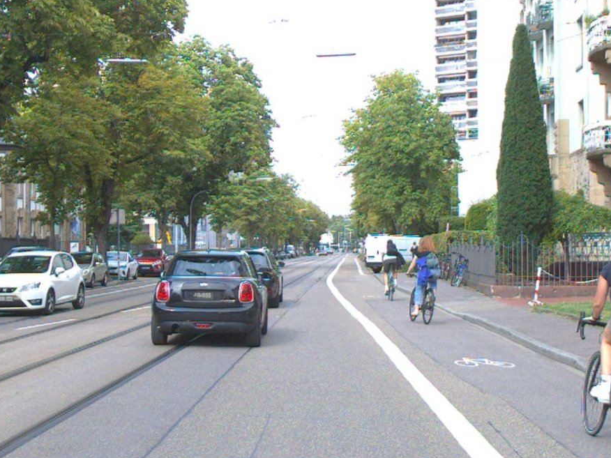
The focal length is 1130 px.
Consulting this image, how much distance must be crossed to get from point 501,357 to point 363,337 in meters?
3.44

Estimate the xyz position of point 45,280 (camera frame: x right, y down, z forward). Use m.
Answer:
(-6.11, 1.15, 26.22)

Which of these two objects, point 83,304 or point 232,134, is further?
point 232,134

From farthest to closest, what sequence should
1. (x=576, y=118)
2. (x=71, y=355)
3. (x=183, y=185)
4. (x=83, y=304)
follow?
1. (x=183, y=185)
2. (x=576, y=118)
3. (x=83, y=304)
4. (x=71, y=355)

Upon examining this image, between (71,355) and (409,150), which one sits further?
(409,150)

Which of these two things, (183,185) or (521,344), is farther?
(183,185)

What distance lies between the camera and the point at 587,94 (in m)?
48.2

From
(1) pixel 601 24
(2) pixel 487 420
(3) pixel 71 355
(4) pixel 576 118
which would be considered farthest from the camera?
(4) pixel 576 118

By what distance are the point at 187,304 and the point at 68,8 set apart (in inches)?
676

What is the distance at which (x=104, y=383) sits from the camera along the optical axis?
40.4 ft

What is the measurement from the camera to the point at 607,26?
3967cm

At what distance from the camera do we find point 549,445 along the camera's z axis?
9.18m

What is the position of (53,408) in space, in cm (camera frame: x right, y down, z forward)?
(-235, 159, 1036)

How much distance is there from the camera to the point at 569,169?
51.9 metres

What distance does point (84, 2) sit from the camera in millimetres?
33167

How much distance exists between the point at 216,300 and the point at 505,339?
5664 mm

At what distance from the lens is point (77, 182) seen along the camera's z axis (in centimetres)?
5140

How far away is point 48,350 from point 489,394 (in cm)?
701

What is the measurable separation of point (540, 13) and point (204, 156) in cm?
2590

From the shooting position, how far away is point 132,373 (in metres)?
13.4

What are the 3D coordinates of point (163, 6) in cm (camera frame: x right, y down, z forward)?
(-468, -695, 3693)

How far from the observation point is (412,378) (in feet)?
43.6

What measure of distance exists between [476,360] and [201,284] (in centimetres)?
408
